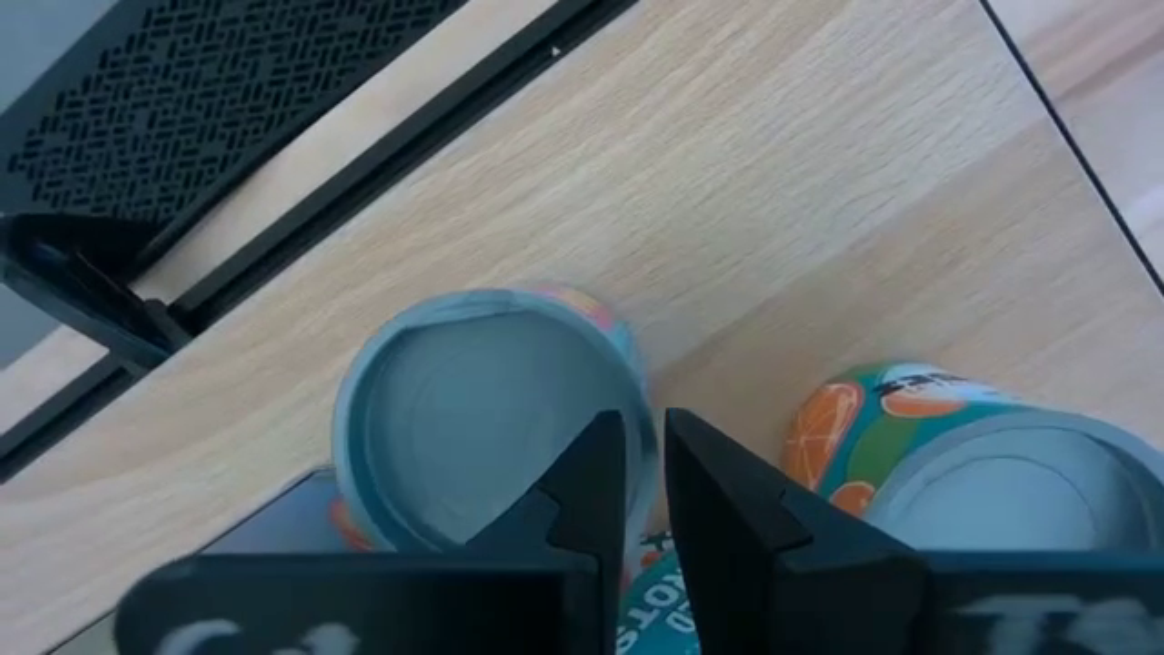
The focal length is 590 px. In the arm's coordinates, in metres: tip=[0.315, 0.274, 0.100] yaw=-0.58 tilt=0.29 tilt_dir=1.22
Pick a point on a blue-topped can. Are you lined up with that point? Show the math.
Blue-topped can: pixel (484, 428)
Where the gripper would land: (638, 385)
Offset right in the picture ~ -0.029 m
Offset up in the picture ~ 0.001 m
Picture right, in the arm's axes = (cos(yaw), sin(yaw)) = (cos(-0.58), sin(-0.58)) = (0.836, -0.548)
Picture up, in the arm's axes = (-sin(yaw), cos(yaw)) = (0.548, 0.836)
Move = offset right * picture right + offset up * picture up = -0.029 * (0.836, -0.548) + 0.001 * (0.548, 0.836) = (-0.024, 0.017) m
Target = tip + move = (0.315, 0.274) + (-0.024, 0.017) = (0.291, 0.291) m
Distance to move = sqrt((-0.024)**2 + 0.017**2) = 0.029 m
Lined up (within 0.02 m)? 0.029 >= 0.02, so no
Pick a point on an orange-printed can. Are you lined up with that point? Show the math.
Orange-printed can: pixel (972, 463)
Where the gripper would land: (638, 385)
Offset right in the picture ~ 0.064 m
Offset up in the picture ~ -0.006 m
Picture right, in the arm's axes = (cos(yaw), sin(yaw)) = (cos(-0.58), sin(-0.58)) = (0.836, -0.548)
Picture up, in the arm's axes = (-sin(yaw), cos(yaw)) = (0.548, 0.836)
Move = offset right * picture right + offset up * picture up = 0.064 * (0.836, -0.548) + (-0.006) * (0.548, 0.836) = (0.050, -0.040) m
Target = tip + move = (0.315, 0.274) + (0.050, -0.040) = (0.365, 0.234) m
Distance to move = sqrt(0.050**2 + (-0.040)**2) = 0.064 m
Lined up (within 0.02 m)? 0.064 >= 0.02, so no
